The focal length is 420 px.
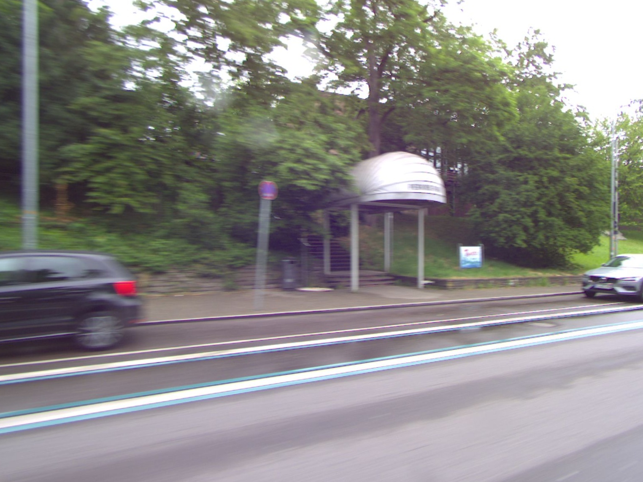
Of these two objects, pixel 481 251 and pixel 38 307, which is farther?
pixel 481 251

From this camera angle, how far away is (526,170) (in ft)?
62.9

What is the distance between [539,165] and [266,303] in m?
14.5

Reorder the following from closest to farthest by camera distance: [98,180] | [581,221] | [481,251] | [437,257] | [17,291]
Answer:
[17,291] < [98,180] < [437,257] < [581,221] < [481,251]

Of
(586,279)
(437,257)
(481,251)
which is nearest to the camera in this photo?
(586,279)

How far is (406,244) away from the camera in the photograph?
66.3ft

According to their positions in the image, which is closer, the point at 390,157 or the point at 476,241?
the point at 390,157

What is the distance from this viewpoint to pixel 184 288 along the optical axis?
12431mm

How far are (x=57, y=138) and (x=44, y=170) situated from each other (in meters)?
1.08

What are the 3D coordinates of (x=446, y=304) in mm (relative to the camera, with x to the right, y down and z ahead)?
(3433, 1673, 11248)

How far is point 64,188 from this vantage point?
525 inches

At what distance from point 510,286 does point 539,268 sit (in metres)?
4.01

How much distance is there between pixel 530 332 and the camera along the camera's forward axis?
755 centimetres

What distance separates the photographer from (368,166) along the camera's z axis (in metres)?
13.2

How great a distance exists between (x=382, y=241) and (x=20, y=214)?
13971 millimetres

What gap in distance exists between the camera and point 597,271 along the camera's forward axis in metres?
13.5

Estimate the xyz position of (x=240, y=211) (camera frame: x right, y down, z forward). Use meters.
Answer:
(-2.98, -1.07, 15.50)

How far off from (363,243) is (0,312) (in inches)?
602

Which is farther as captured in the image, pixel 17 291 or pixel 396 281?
pixel 396 281

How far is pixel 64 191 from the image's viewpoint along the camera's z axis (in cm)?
1334

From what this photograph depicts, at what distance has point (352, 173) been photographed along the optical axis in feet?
45.0

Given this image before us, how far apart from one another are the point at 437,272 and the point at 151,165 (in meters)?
10.3

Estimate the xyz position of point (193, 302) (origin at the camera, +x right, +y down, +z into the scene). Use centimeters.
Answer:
(-321, 149, 1057)
